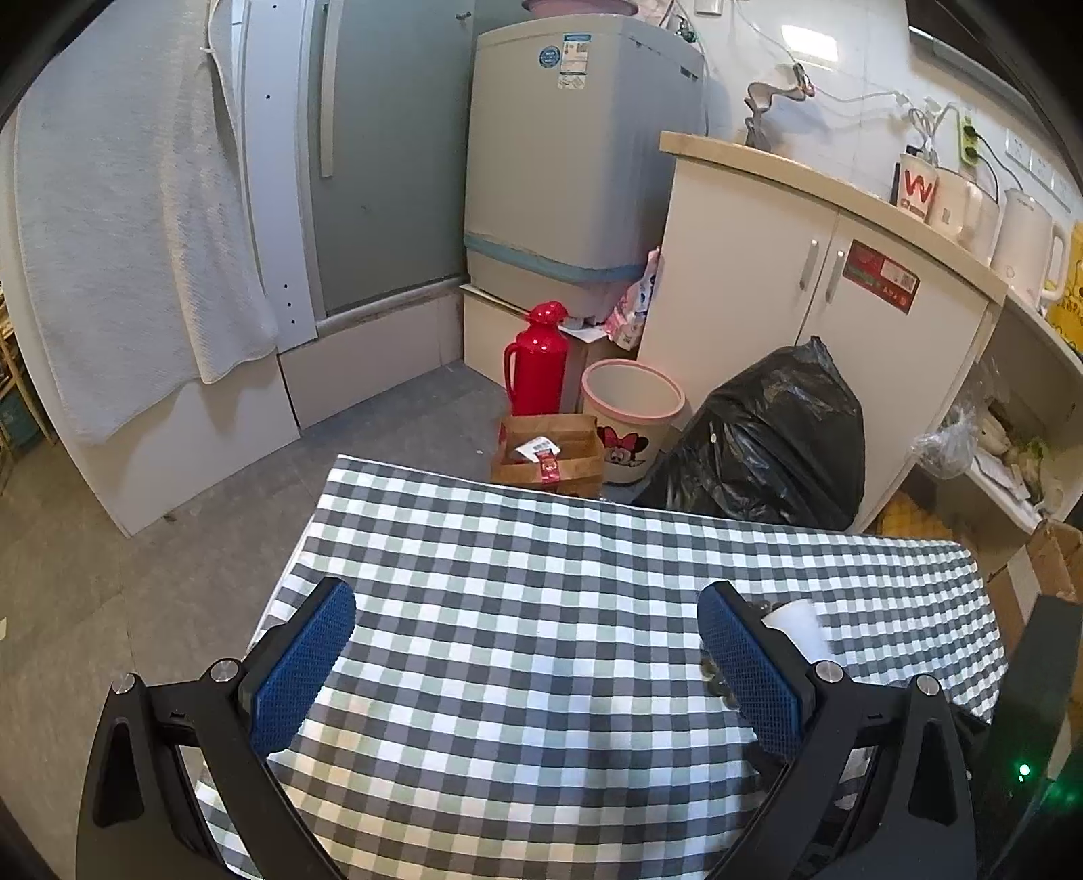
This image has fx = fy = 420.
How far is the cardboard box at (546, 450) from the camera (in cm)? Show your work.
Real span: about 18.0 cm
Edge pixels: (499, 444), (604, 459)
Apparent span = sqrt((604 - 499)^2 + (459 - 444)^2) = 106 px
Distance from the camera = focal length * real span / apparent span = 420 * 18.0 / 106 = 71.3 cm
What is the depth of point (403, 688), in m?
0.170
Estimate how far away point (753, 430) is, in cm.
68.3
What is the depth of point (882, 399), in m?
0.576
